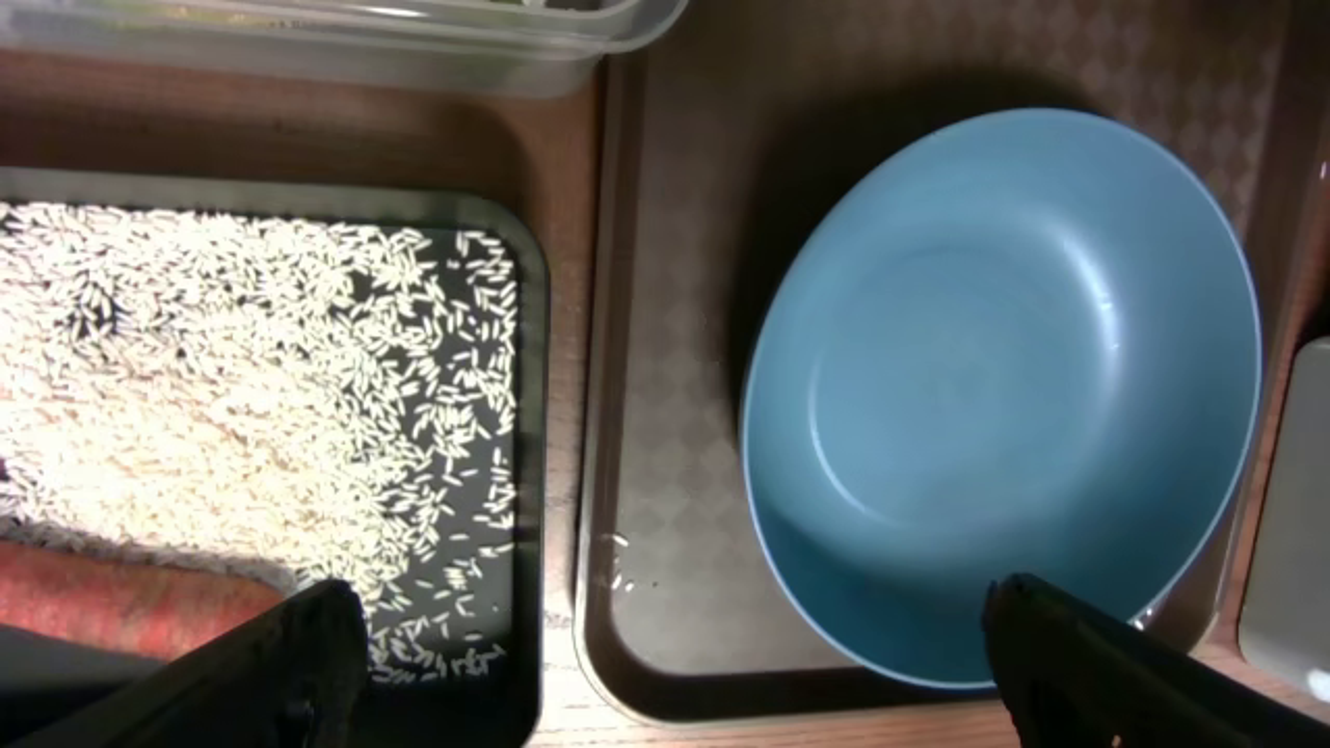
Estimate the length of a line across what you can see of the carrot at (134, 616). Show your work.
Real size ≈ 2.6 cm
Edge pixels: (129, 652), (142, 566)
Size in pixels = √((142 − 129)² + (652 − 566)²) = 87 px
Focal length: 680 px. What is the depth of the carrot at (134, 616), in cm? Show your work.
Depth = focal length × real size / size in pixels = 680 × 2.6 / 87 = 20.3 cm
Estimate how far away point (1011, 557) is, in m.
0.28
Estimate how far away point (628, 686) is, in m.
0.26
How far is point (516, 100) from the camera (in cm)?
22.4
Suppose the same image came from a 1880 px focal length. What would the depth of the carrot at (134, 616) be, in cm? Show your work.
Depth = focal length × real size / size in pixels = 1880 × 2.6 / 87 = 56.2 cm
